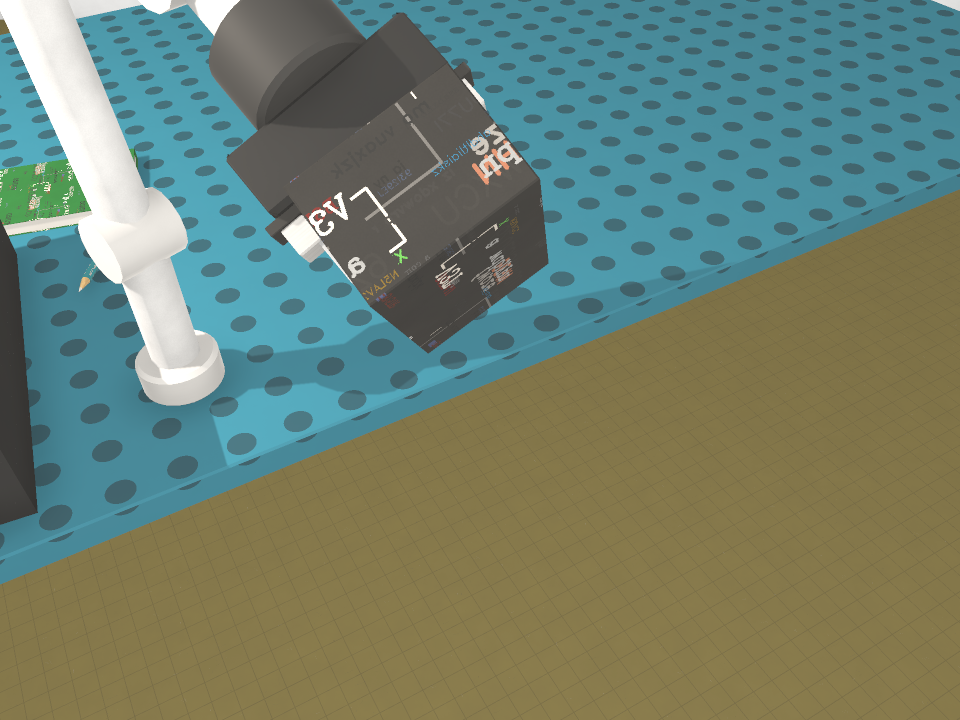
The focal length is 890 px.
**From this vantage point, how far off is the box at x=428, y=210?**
14.4 inches

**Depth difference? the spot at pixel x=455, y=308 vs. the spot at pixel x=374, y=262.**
3.8 inches

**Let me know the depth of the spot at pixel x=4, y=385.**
29.8 inches

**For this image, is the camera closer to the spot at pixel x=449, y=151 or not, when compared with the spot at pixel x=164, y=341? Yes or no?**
yes

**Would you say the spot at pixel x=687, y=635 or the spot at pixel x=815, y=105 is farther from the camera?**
the spot at pixel x=687, y=635

